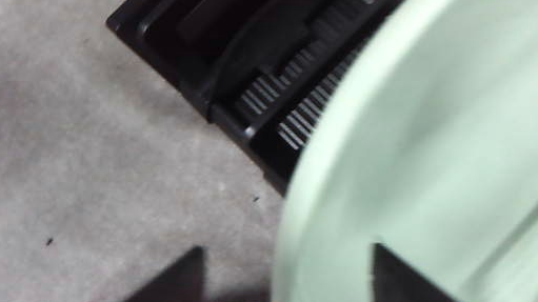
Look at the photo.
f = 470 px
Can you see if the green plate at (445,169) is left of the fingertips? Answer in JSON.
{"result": false}
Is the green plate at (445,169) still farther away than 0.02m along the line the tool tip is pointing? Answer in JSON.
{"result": true}
